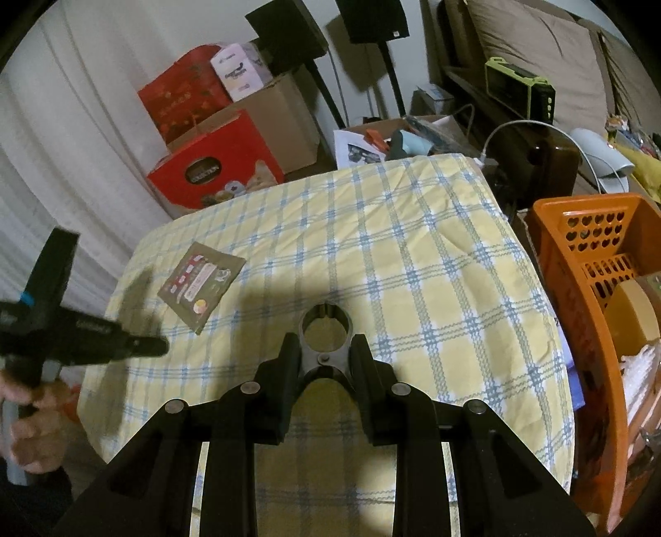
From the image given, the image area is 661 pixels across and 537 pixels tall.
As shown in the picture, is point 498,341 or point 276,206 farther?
point 276,206

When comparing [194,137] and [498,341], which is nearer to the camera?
[498,341]

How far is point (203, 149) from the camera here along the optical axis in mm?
516

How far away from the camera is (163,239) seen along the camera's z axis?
365 mm

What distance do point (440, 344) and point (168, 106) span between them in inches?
30.83

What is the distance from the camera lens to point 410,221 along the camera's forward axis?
0.201 meters

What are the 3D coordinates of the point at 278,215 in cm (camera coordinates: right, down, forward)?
(-4.9, -6.3, 27.0)

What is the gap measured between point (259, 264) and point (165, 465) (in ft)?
0.675

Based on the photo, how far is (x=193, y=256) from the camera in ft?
0.946

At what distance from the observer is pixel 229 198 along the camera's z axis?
0.640m

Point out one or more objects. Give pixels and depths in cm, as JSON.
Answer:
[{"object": "checked worktop", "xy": [413, 264], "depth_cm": 17.9}, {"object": "grey clip", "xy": [324, 330], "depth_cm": 17.4}]

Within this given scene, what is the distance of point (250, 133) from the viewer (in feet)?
1.724

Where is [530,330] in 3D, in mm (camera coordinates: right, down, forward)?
(127, 35, 116)

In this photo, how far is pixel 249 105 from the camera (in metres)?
0.511

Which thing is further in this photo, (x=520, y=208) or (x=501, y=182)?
(x=501, y=182)

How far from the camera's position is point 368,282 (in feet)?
0.605

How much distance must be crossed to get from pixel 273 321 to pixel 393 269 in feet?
0.330

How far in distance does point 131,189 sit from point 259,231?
0.442 metres
